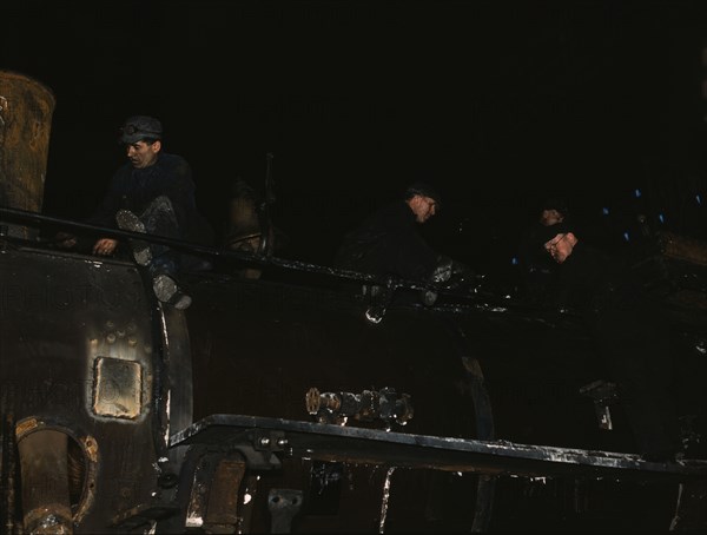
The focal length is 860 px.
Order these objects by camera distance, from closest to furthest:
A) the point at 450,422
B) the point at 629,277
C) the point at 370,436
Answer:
the point at 370,436 < the point at 450,422 < the point at 629,277

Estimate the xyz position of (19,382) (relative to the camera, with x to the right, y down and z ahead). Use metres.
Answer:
(-1.42, 0.49, 3.65)

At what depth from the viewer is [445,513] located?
14.5 ft

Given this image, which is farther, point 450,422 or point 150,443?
point 450,422

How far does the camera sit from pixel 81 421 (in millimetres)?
3709

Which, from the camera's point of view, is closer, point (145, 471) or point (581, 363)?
point (145, 471)

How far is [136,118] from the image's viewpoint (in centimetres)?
518

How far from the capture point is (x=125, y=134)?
5.14 meters

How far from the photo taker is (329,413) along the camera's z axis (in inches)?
163

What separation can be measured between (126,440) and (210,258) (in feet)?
4.36

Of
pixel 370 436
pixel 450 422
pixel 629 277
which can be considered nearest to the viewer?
pixel 370 436

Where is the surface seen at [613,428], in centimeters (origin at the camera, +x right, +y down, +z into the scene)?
(154, 95, 506)

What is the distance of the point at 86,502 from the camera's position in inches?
145

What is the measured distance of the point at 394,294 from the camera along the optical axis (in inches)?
203

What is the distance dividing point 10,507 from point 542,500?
2.79 m

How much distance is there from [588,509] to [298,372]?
1.90 m

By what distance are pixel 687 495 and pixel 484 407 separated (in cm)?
146

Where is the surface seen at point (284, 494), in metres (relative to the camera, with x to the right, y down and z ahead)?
(-0.29, 0.96, 3.64)

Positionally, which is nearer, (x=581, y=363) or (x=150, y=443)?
(x=150, y=443)

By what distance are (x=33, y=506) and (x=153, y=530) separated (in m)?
0.54

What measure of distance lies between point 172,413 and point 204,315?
61 centimetres

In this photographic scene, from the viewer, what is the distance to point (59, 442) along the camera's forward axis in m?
3.66

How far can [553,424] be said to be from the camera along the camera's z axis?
4879 millimetres
